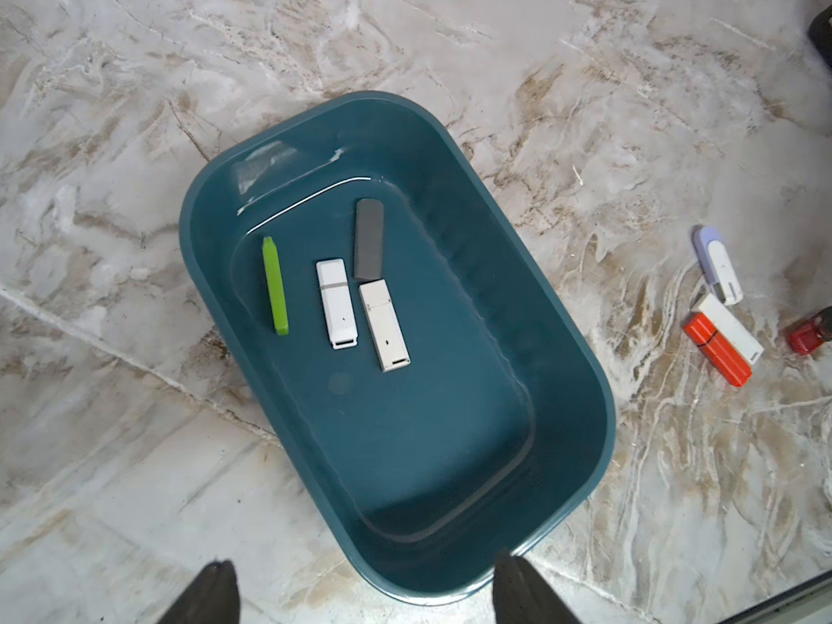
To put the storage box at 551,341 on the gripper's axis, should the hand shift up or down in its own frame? down
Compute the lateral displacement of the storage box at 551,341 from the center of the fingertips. 10.8 centimeters right
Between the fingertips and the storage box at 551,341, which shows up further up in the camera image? the storage box at 551,341
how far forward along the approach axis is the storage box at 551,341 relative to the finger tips 16.7 centimeters
